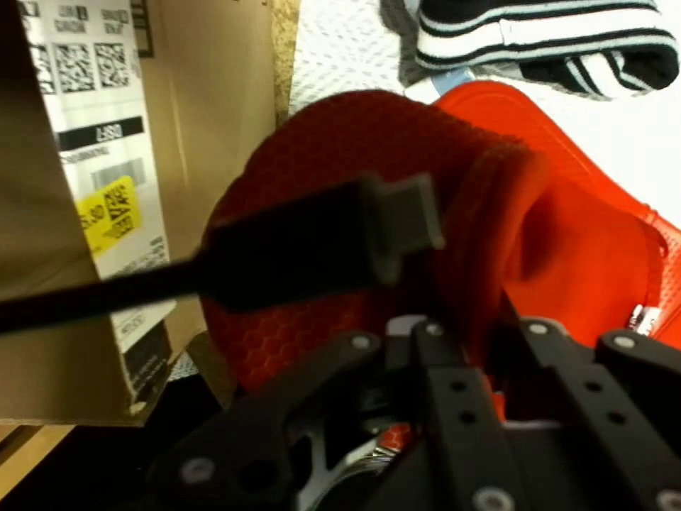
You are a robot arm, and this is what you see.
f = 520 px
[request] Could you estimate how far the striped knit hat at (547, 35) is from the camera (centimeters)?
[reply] 37 cm
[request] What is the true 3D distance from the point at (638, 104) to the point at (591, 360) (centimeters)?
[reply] 39 cm
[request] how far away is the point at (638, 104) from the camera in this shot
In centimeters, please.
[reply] 42 cm
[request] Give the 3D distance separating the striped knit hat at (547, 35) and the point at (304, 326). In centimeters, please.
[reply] 31 cm
